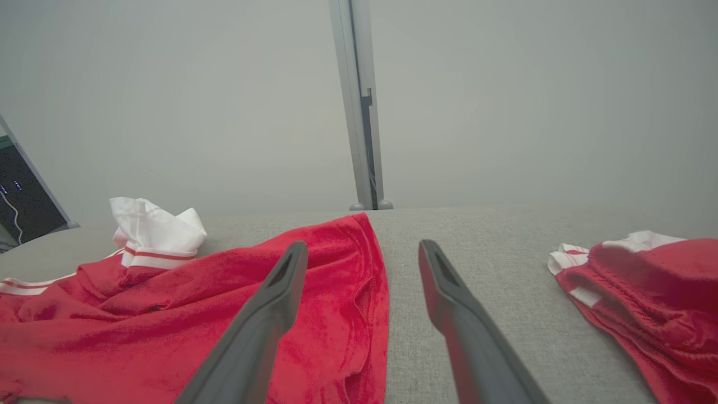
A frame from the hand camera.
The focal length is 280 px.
The distance from the camera to the spot at x=514, y=32 is 493 millimeters.
The distance from the camera to the spot at x=498, y=238 is 302 millimeters.
The distance from the camera to the spot at x=136, y=233 is 242 millimeters.
The distance from the camera to the spot at x=624, y=92 is 507 millimeters.
